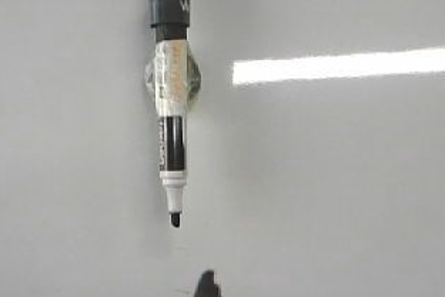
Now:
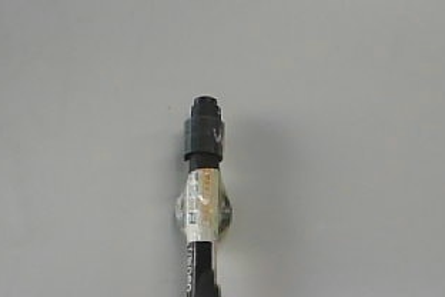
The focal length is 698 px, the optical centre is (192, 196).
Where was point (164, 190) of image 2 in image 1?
[132, 54]
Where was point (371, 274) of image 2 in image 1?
[335, 132]
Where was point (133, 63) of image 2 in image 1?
out of view
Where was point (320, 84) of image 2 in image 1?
out of view
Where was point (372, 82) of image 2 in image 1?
out of view
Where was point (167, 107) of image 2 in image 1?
out of view
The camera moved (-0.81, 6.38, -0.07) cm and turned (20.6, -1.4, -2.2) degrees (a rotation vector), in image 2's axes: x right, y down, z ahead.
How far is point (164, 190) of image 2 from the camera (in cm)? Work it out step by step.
Match in image 1: (132, 54)
Lens distortion: small
Without the rotation = (132, 54) rotated by (-20.6, 1.4, 2.2) degrees = (150, 306)
Shift in y = 306 - 190 = 116 px
Pixels from centre = 306 - 196 = 110 px
Depth = (focal length · move down - pixels from centre · move ahead) / shift = (698 · 6.38 - 110 · (-0.07)) / 116 = (4453.24 - (-7.7)) / 116 = 4460.94 / 116 = 38.5 cm
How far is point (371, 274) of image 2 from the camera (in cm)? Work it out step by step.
Match in image 1: (335, 132)
Lens distortion: small
Without the rotation = (335, 132) rotated by (-20.6, 1.4, 2.2) degrees = (356, 394)
Shift in y = 394 - 274 = 120 px
Pixels from centre = 394 - 196 = 198 px
Depth = (focal length · move down - pixels from centre · move ahead) / shift = (698 · 6.38 - 198 · (-0.07)) / 120 = (4453.24 - (-13.86)) / 120 = 4467.1 / 120 = 37.2 cm
